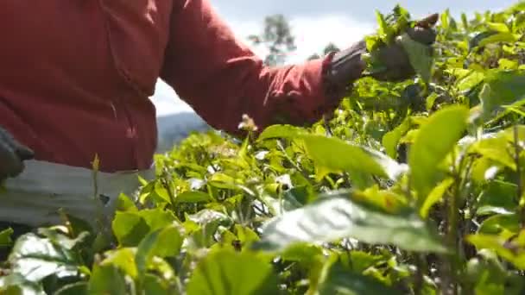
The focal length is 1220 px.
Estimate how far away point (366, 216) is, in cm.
72.5
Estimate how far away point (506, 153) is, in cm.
78.8
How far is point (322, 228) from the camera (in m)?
0.720
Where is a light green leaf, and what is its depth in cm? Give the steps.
Pixel: (347, 225)
Edge pixels: (266, 223), (435, 234)
Apparent size = √((435 − 266)² + (234 − 223)²) = 169 px
Actual size ≈ 10.0 cm
Depth = focal length × actual size / apparent size = 1220 × 10.0 / 169 = 72.2 cm
